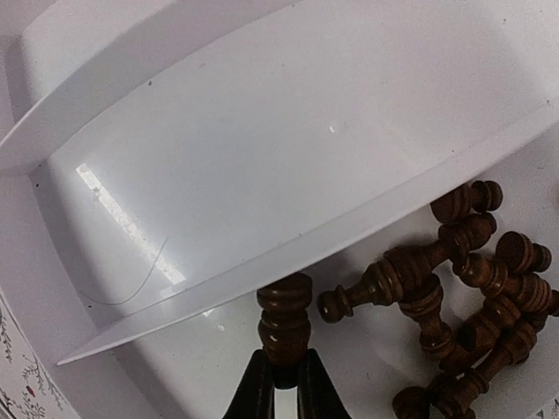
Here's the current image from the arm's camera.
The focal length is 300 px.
> If you measured straight from the spot at pixel (x=416, y=168) to the spot at pixel (x=198, y=238) with a ruler, what would you get? Round it.
8 centimetres
> If you measured straight from the spot at pixel (x=332, y=257) to the spot at pixel (x=277, y=337) with a ruler, what would you get? Round it.
4 centimetres
> If you measured straight from the spot at pixel (x=28, y=252) to the spot at pixel (x=89, y=29) with a ruler, what would you get? Round it.
10 centimetres
> If I'm looking through this camera, how far away is the spot at pixel (x=28, y=252)? Round it.
9 centimetres
> How far away does the spot at pixel (x=46, y=41) sit from the point where this was shot? Round it.
10 centimetres
> Compute the depth of the spot at pixel (x=332, y=257) in camera coordinates. Round it.
10 centimetres
> please estimate depth for the spot at pixel (x=198, y=238)
Round it.
10 centimetres
